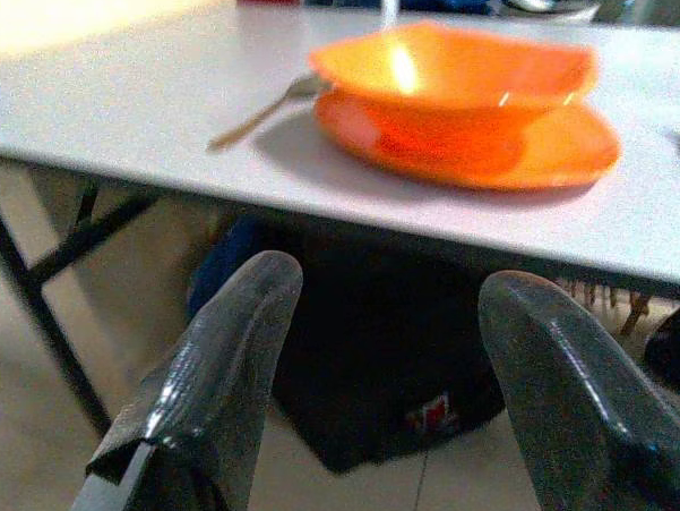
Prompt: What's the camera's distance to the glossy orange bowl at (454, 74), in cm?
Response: Estimated at 37 cm.

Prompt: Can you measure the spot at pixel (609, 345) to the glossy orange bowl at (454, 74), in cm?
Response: Just about 35 cm.

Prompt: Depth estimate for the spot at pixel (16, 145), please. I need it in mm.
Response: I'd say 346 mm.

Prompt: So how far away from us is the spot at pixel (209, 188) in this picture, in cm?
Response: It's 30 cm away.

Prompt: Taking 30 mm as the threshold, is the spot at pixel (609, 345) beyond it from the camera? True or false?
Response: true

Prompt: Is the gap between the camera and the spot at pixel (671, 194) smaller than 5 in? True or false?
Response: false

